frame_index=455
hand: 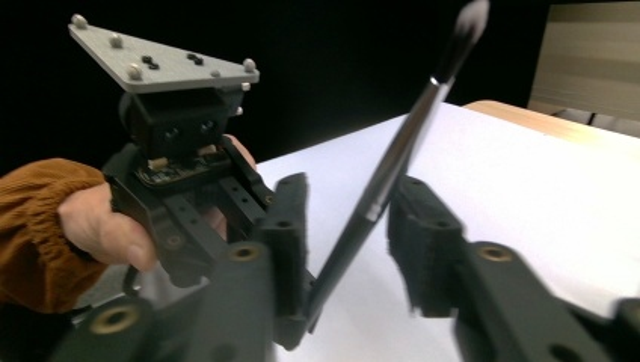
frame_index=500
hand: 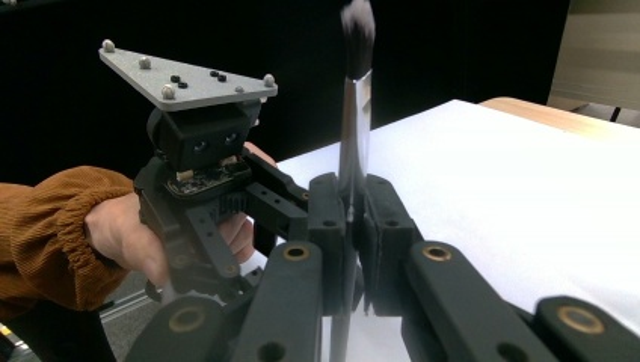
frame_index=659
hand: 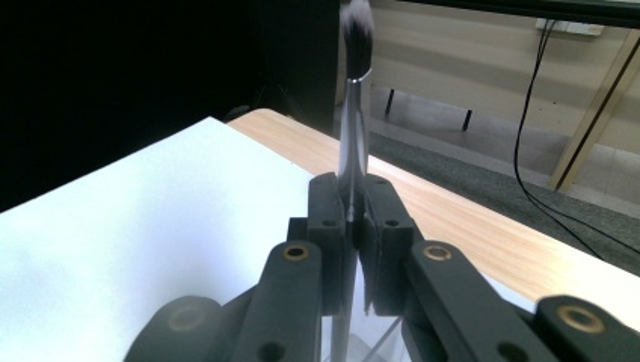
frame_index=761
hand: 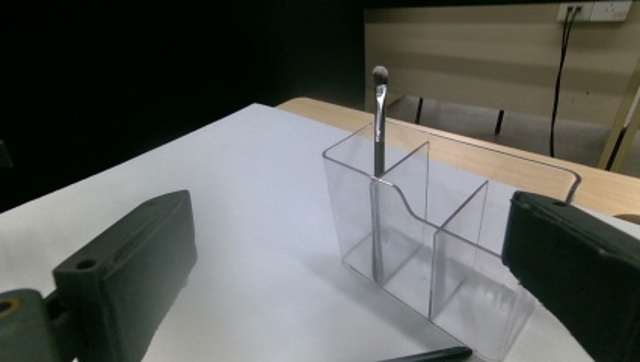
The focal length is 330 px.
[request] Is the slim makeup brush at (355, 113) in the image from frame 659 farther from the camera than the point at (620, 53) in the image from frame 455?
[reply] No
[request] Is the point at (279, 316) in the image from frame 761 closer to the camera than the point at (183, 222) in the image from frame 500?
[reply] No
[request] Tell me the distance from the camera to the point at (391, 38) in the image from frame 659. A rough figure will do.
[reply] 55 inches
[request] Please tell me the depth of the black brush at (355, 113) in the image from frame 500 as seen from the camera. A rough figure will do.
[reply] 3 inches
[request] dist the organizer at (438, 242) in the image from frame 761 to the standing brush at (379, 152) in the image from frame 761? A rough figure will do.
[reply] 3 inches
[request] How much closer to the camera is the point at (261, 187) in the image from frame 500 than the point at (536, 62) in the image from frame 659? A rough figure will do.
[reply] 32 inches
